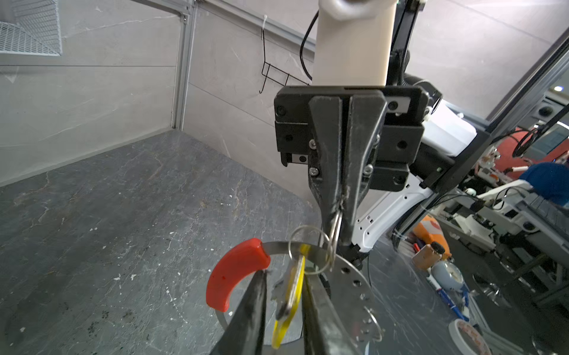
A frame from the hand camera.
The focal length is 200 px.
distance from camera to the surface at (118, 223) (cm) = 45.7
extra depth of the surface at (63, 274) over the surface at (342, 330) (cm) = 29.4
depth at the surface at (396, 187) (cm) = 14.8
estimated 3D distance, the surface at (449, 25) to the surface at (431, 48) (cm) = 5.6
